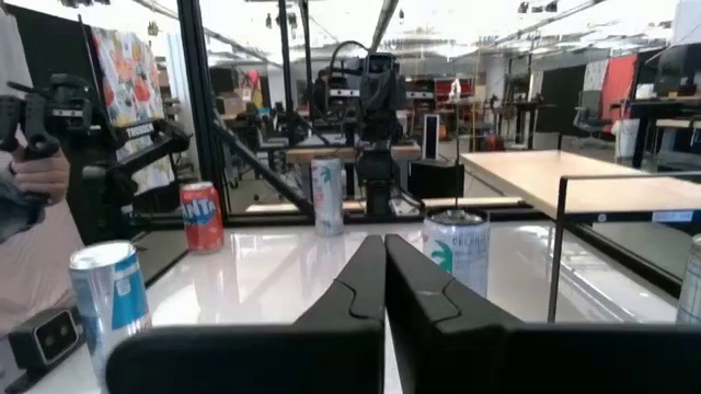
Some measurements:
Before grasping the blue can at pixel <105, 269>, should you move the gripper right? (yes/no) No
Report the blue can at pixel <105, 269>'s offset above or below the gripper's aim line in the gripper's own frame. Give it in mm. Down: 100 mm
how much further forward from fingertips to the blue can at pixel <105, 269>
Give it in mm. 149 mm
